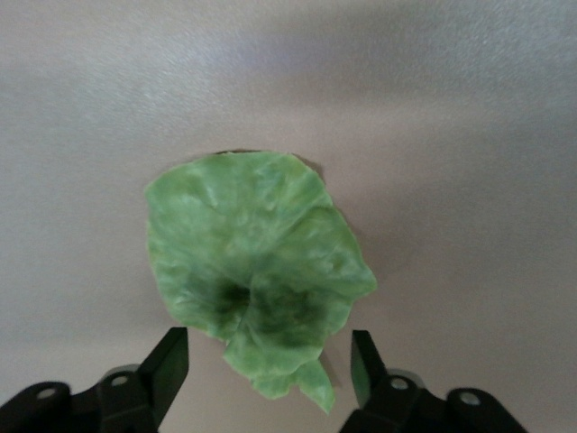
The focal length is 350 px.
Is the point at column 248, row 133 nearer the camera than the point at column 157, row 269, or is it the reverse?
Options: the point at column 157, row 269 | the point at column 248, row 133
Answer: the point at column 248, row 133
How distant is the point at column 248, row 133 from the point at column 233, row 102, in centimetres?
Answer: 1.3 centimeters
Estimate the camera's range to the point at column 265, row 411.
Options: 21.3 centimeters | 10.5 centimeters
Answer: 21.3 centimeters
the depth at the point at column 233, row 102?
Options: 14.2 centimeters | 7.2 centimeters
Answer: 14.2 centimeters
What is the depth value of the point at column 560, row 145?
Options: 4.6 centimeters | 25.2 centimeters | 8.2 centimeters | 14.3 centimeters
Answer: 14.3 centimeters
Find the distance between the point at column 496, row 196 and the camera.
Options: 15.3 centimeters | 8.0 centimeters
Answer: 15.3 centimeters
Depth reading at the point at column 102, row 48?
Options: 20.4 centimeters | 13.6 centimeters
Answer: 13.6 centimeters
